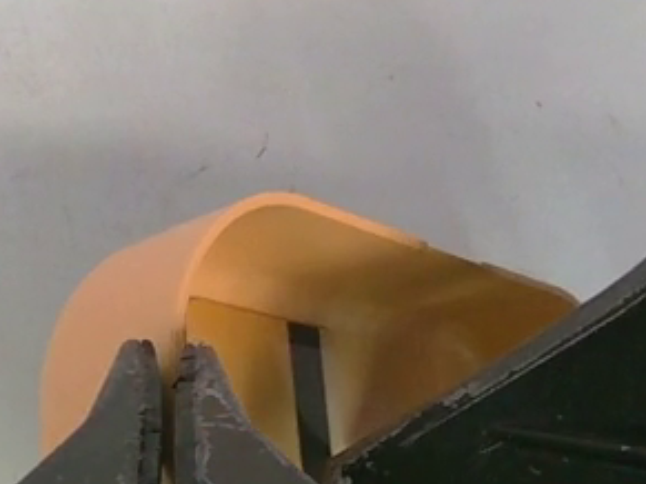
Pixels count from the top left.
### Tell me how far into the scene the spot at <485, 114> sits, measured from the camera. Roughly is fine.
The distance between the lens and the spot at <485, 114> is 399 mm.

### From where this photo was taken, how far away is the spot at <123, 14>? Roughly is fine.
From where the picture was taken, the spot at <123, 14> is about 338 mm away.

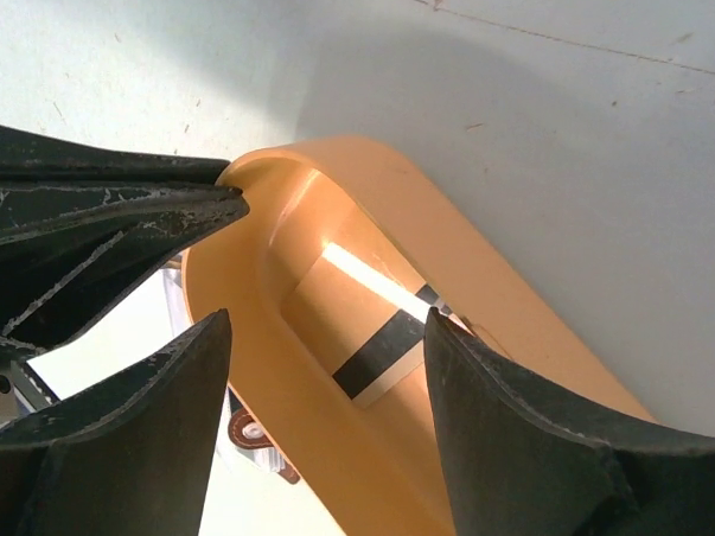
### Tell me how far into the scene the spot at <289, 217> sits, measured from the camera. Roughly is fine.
The distance between the lens and the spot at <289, 217> is 197 mm.

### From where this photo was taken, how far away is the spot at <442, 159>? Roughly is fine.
From where the picture was taken, the spot at <442, 159> is about 162 mm away.

